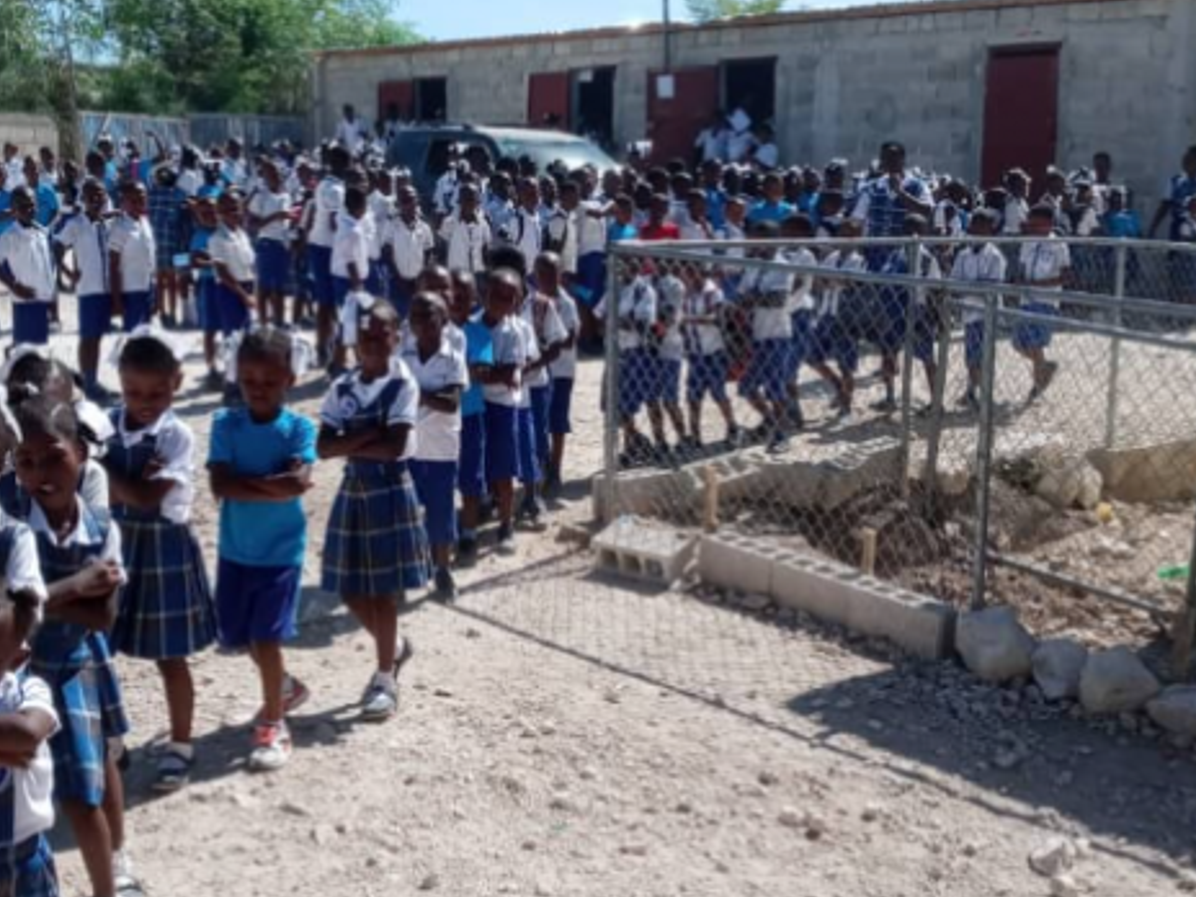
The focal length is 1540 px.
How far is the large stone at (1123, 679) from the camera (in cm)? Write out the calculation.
Edges: (1077, 685), (1160, 685)
Real size ≈ 26.0 cm
Size in pixels = 1160 - 1077 = 83 px
Distance = focal length × real size / size in pixels = 1540 × 26.0 / 83 = 482.4 cm
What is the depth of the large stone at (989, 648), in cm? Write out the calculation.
Edges: (954, 643), (1034, 643)
Real size ≈ 26.6 cm
Size in pixels = 1034 - 954 = 80 px
Distance = focal length × real size / size in pixels = 1540 × 26.6 / 80 = 512.0 cm
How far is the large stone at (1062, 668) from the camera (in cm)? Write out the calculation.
Edges: (1059, 636), (1059, 700)
Real size ≈ 20.9 cm
Size in pixels = 700 - 636 = 64 px
Distance = focal length × real size / size in pixels = 1540 × 20.9 / 64 = 502.9 cm
